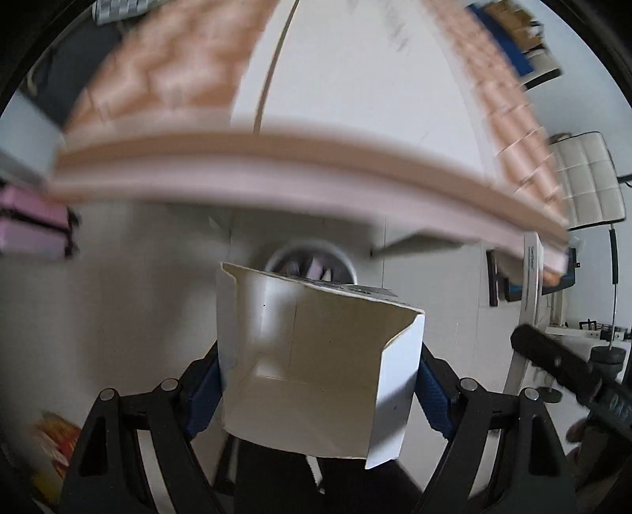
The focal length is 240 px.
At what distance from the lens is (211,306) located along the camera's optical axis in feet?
2.597

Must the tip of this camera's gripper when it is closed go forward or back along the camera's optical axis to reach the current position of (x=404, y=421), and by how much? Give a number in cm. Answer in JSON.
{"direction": "back", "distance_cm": 4.6}

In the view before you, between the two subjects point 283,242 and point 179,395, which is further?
point 283,242

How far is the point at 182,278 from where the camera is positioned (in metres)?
0.781

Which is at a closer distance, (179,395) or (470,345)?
(179,395)

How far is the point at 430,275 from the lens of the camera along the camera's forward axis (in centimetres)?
93.5

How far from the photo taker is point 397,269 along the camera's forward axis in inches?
35.81

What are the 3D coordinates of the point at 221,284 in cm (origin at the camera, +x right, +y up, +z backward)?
(-3.7, -0.6, -8.9)

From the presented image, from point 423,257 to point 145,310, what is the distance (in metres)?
1.131

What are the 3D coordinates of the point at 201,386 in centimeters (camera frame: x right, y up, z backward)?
(-4.1, -4.1, -7.1)

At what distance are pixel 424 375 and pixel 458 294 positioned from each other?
106.1cm

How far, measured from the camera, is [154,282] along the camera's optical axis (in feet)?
2.495

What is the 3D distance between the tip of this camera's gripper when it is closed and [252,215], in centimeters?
77.9

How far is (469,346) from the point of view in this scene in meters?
0.955

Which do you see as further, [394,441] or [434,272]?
[434,272]

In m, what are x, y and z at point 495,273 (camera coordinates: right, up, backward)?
(0.915, -0.020, -0.993)

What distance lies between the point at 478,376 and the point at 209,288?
52.56 inches

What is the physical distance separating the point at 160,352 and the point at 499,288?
1586 mm

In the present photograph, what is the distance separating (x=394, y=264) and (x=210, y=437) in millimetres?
1031

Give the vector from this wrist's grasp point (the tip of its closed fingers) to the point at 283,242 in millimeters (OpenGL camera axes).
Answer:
(-119, 130, -719)

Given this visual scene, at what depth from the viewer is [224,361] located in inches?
3.39

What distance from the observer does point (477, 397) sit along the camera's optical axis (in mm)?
60

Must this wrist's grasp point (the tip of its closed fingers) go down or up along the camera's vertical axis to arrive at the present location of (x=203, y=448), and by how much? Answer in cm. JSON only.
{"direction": "down", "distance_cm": 72.5}

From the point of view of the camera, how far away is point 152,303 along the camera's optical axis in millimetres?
752

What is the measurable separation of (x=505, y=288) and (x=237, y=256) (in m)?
1.284
